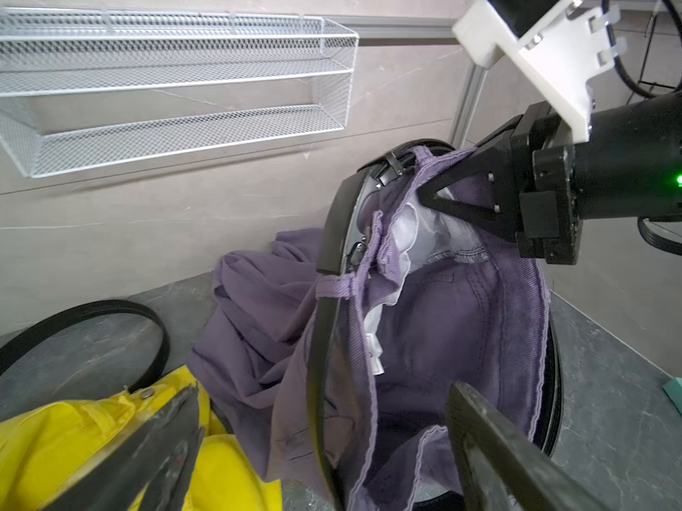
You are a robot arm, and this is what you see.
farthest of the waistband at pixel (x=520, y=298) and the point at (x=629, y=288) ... the point at (x=629, y=288)
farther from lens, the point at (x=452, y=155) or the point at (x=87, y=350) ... the point at (x=87, y=350)
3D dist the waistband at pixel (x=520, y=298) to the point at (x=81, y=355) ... 62.4 cm
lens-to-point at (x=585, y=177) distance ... 15.6 cm
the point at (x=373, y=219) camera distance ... 16.8 cm
